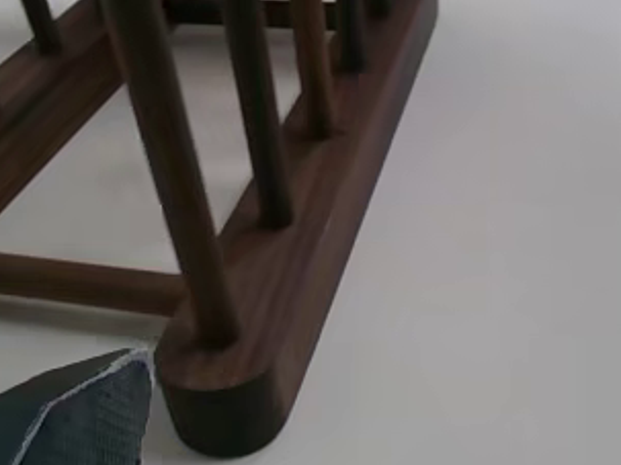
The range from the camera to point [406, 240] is 20.7 centimetres.
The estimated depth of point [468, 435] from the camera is 15.6 centimetres.
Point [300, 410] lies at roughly 16.5 centimetres from the camera.
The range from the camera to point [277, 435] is 16.0 centimetres.
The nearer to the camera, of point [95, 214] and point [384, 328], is point [384, 328].
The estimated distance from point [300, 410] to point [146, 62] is 7.7 centimetres.
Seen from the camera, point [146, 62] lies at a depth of 12.6 centimetres.
